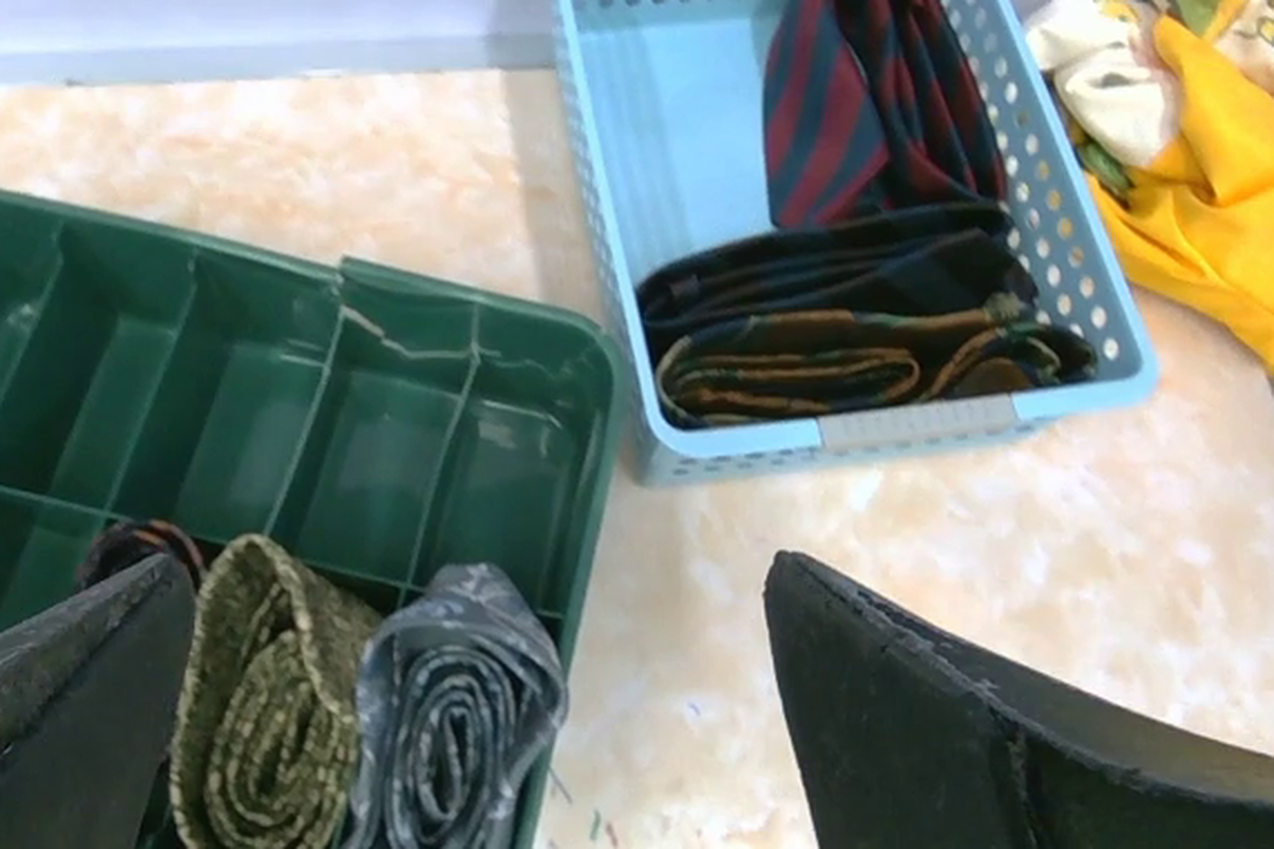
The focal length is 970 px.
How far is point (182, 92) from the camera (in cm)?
52.2
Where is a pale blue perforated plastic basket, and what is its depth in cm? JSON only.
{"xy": [664, 7], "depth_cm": 53.3}
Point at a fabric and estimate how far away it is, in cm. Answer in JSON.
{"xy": [459, 678], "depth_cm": 35.4}
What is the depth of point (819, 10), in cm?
48.5
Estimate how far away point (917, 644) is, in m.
0.106
